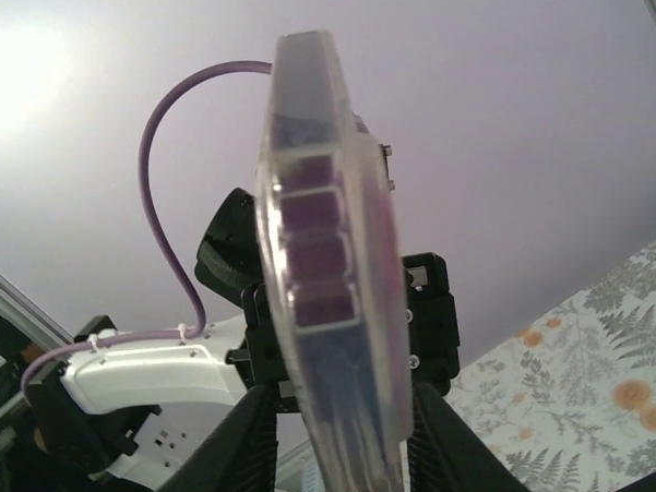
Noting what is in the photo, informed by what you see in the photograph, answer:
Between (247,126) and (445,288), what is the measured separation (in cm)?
50.7

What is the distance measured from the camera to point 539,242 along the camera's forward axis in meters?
0.740

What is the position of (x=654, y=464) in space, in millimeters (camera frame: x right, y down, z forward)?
(325, 218, 456)

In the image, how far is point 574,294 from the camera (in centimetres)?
77.2

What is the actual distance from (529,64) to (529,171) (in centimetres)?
15.3

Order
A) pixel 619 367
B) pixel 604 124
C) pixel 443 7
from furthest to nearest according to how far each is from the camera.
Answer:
pixel 604 124, pixel 443 7, pixel 619 367

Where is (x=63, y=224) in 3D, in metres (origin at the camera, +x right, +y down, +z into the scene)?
(-0.402, -0.033, 0.718)

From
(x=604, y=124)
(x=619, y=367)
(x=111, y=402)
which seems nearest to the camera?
(x=111, y=402)

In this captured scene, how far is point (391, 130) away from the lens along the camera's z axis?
2.220 ft

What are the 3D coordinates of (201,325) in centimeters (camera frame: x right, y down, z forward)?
(-10.4, 6.5, 38.7)

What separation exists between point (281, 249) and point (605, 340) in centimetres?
66.9

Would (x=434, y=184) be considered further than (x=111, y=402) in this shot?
Yes

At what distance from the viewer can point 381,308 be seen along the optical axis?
0.222 ft

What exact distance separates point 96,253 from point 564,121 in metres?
0.737

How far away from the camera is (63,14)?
0.615m

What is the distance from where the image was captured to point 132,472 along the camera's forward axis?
18.00 inches

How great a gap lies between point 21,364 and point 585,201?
1023 millimetres

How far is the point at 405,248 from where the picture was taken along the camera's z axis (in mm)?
742

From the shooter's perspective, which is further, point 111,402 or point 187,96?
point 187,96

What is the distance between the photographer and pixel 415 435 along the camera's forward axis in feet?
0.268

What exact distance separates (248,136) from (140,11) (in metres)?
0.210

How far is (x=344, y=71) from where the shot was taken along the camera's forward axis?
647 mm

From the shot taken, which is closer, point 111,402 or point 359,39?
point 111,402
